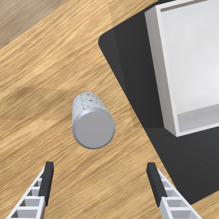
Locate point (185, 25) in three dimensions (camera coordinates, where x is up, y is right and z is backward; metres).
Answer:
(0.140, 0.125, -0.387)

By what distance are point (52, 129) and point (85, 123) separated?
6.01 inches

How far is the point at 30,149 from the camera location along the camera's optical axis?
39.4 centimetres

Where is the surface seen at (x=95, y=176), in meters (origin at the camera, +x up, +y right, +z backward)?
(-0.128, -0.028, -0.427)

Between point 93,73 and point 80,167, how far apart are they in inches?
7.01

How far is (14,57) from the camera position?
355 millimetres

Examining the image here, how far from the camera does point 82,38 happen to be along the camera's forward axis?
0.367m

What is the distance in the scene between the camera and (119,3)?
0.365 metres

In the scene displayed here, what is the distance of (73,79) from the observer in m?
0.379

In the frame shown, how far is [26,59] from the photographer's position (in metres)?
0.359

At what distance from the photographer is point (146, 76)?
39.9 cm

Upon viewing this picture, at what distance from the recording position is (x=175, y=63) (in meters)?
0.399

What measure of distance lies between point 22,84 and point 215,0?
34.9cm
